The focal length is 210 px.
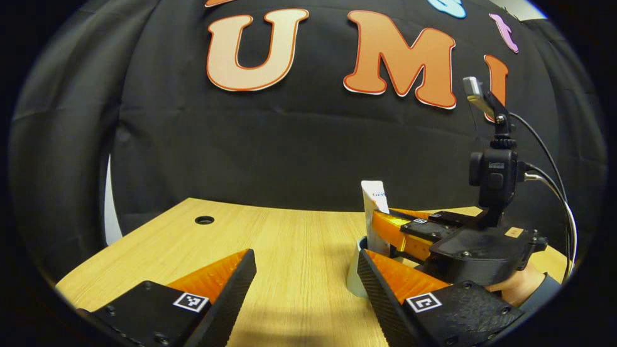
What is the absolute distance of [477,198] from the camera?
617 millimetres

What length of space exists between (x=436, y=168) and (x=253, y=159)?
23.47 inches

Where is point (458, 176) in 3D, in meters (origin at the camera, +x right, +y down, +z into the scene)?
(0.542, 0.019, 0.577)

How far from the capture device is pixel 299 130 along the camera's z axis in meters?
0.543

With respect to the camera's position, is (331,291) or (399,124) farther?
(399,124)

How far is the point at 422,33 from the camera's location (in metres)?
0.404

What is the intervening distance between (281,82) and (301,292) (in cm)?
55.7

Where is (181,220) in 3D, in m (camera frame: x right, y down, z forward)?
(-0.359, 0.156, 0.478)

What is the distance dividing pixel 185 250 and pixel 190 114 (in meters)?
0.456

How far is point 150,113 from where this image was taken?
0.510 meters

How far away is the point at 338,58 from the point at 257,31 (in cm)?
26.6

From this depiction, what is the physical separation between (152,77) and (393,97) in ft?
2.648

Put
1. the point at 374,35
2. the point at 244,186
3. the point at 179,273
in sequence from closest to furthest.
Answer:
1. the point at 179,273
2. the point at 374,35
3. the point at 244,186

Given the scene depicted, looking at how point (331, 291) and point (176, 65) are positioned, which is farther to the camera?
point (176, 65)

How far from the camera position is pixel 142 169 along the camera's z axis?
0.545 m

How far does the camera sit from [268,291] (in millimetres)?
283

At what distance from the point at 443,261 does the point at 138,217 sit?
84.5 cm

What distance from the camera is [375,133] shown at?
53.9 cm

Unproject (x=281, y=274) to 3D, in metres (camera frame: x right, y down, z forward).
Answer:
(-0.051, 0.217, 0.334)

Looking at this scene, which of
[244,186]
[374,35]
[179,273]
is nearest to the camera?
[179,273]

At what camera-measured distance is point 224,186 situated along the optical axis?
61.5 cm

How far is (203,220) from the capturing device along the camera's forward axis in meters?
0.498

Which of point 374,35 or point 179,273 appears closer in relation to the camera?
point 179,273
